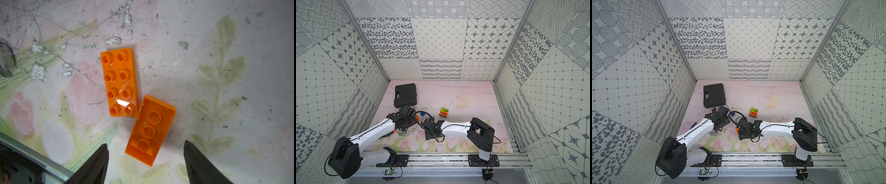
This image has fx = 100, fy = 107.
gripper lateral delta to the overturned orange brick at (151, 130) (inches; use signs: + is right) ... +0.2
